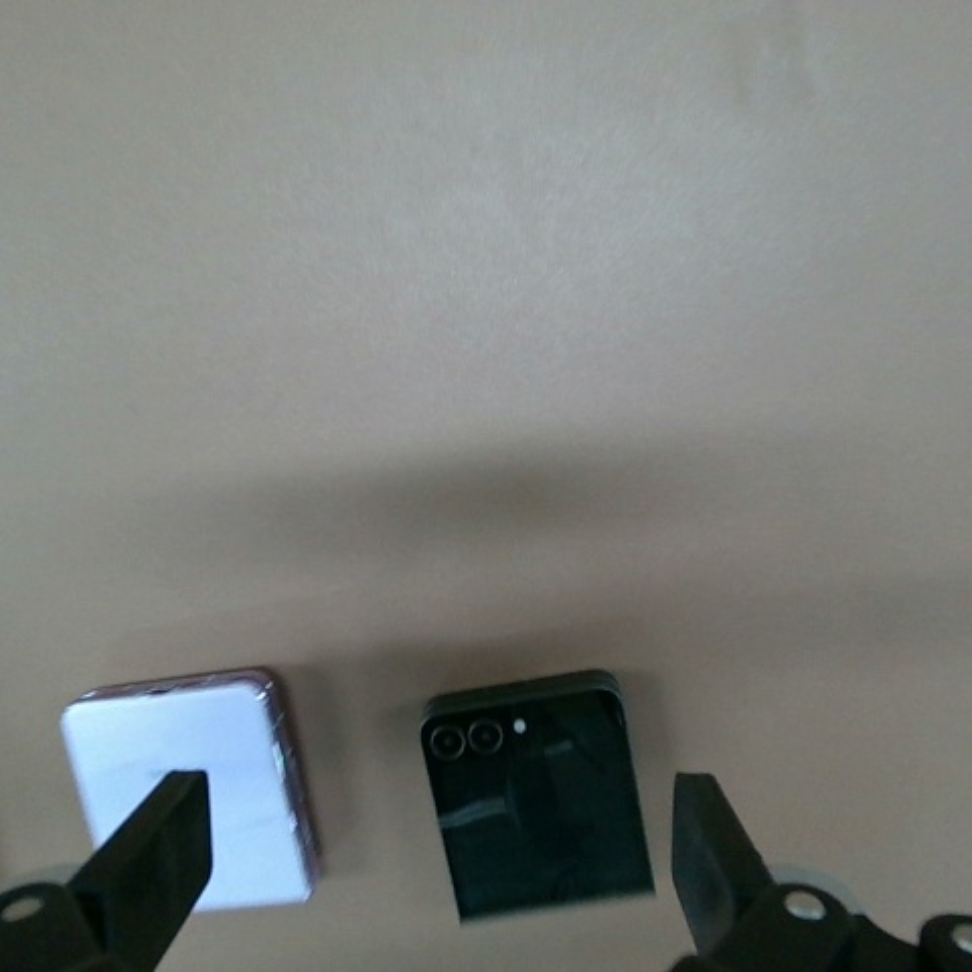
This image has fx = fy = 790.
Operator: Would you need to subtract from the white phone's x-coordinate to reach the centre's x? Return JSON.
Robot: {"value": "no"}
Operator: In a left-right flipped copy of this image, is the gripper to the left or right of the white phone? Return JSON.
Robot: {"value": "left"}
